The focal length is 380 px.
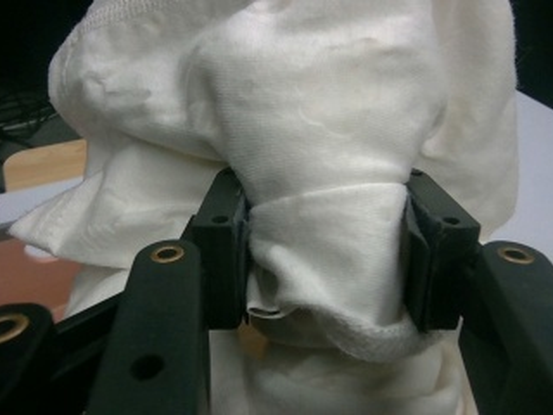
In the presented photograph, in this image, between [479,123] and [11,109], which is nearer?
[479,123]

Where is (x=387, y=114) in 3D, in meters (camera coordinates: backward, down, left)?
(-0.090, -0.022, -0.027)

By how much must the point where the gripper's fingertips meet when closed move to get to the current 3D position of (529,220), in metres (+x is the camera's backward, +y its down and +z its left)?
(-0.320, 0.013, -0.286)

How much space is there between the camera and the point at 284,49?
8.9 cm

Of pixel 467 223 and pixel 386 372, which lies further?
pixel 386 372

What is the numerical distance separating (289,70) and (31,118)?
2064mm

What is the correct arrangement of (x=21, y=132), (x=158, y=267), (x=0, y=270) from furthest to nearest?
(x=21, y=132), (x=0, y=270), (x=158, y=267)

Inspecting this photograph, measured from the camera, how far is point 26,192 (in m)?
0.392

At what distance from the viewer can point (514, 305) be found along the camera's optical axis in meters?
0.059

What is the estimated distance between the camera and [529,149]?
54.3 centimetres

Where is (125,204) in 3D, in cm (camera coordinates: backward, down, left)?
(-11.2, -0.1, 4.4)

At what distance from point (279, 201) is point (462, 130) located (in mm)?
56

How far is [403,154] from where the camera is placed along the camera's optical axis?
0.303 feet

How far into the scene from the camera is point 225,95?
9.2cm

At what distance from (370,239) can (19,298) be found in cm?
27.6

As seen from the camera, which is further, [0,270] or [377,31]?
[0,270]

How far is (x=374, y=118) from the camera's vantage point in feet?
0.293

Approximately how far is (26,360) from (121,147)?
0.254 feet

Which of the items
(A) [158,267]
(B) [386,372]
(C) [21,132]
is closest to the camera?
(A) [158,267]

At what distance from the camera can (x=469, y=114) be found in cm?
10.1

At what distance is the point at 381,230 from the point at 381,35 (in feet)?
0.153

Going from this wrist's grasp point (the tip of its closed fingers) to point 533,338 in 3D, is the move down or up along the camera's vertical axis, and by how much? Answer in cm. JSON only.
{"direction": "down", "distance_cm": 1.7}

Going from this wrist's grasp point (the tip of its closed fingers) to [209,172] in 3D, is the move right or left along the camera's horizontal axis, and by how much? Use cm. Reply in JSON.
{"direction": "left", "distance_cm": 3.4}

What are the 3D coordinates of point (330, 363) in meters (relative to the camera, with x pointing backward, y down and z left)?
(-0.096, 0.040, -0.014)

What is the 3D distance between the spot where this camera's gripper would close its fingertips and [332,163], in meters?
0.026

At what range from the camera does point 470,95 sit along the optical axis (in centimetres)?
10.1

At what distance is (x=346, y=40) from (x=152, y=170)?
0.065m
